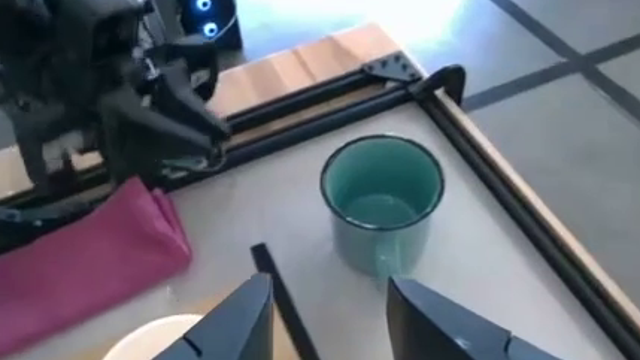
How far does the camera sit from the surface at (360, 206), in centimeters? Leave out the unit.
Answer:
52.8
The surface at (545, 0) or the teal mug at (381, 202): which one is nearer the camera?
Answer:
teal mug at (381, 202)
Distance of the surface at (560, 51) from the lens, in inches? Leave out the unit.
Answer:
79.7
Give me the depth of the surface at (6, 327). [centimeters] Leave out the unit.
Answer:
46.9
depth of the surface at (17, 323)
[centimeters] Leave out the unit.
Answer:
47.2
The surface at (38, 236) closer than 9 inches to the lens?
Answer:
No
